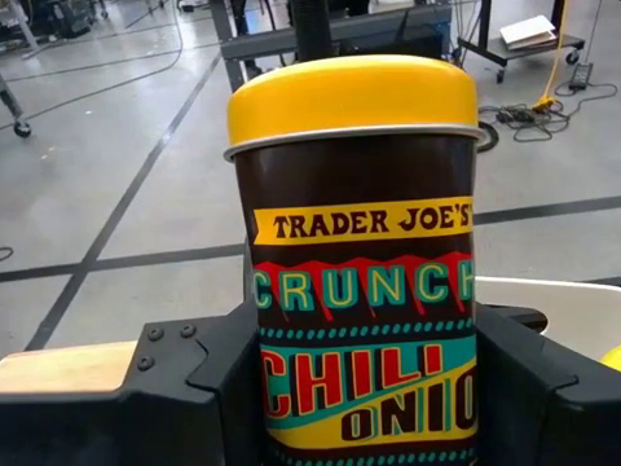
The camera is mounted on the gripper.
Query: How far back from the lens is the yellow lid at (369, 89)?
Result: 6.4 centimeters
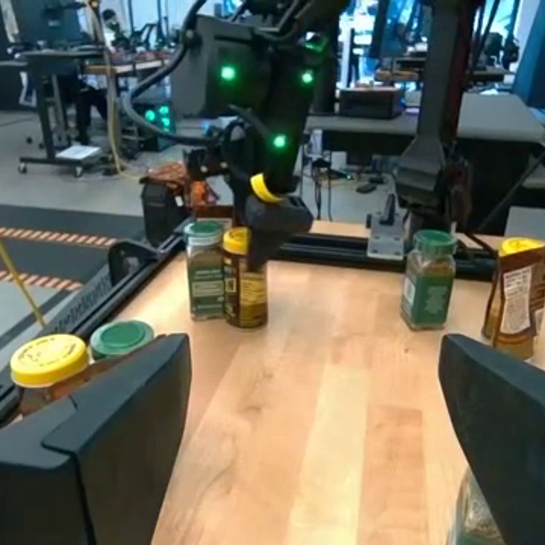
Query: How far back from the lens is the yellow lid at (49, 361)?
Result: 32.4 centimeters
